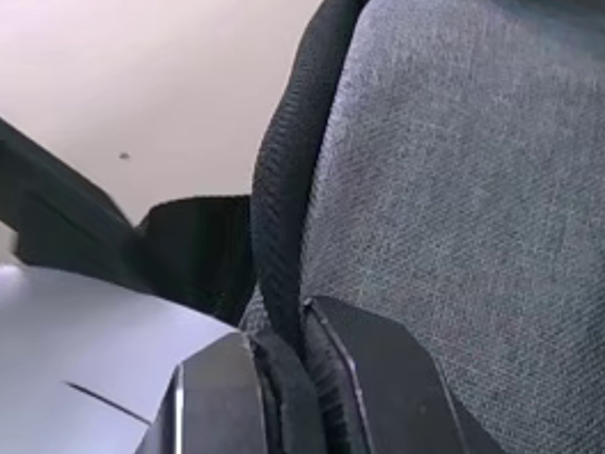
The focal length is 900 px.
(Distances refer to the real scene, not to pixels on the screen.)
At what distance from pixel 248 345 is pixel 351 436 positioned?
1.9 cm

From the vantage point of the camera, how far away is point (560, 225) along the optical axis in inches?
4.84

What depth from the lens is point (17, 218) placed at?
194 mm

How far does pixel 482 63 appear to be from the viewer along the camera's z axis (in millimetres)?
139

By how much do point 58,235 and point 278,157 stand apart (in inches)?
3.49

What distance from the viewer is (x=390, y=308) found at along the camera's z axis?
4.42 inches

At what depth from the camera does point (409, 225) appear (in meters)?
0.119

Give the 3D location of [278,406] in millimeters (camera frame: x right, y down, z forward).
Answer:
(-2, 15, 76)

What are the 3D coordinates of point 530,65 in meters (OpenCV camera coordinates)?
(0.033, -0.023, 0.140)

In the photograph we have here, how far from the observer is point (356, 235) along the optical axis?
0.384 feet

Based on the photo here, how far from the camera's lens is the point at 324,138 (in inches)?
4.95

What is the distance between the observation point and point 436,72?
136 mm

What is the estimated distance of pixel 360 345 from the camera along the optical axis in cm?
8.1

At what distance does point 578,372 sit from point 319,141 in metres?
0.044

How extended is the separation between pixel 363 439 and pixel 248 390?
0.037 feet

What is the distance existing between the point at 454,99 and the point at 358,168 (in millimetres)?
20

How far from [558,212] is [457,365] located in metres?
0.028

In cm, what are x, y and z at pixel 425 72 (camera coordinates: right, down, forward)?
(1.7, -2.2, 13.6)
